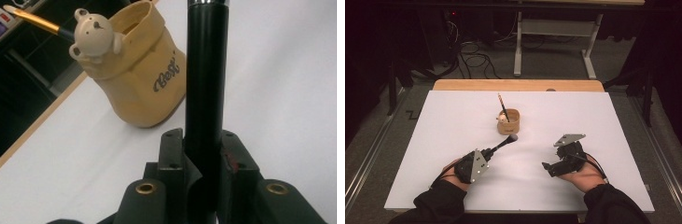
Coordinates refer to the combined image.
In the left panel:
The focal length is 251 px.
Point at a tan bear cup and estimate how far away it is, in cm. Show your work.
Position in the image: (144, 75)
Edge pixels: (103, 17), (168, 115)
Apparent size = sqrt((168 - 103)**2 + (115 - 17)**2) = 118 px
Physical size ~ 9.0 cm
Depth = focal length * physical size / apparent size = 251 * 9.0 / 118 = 19.1 cm
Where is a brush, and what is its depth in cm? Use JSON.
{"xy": [207, 86], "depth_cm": 8.3}
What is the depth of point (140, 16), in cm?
22.1
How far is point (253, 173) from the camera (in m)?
0.075
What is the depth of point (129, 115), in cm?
21.8
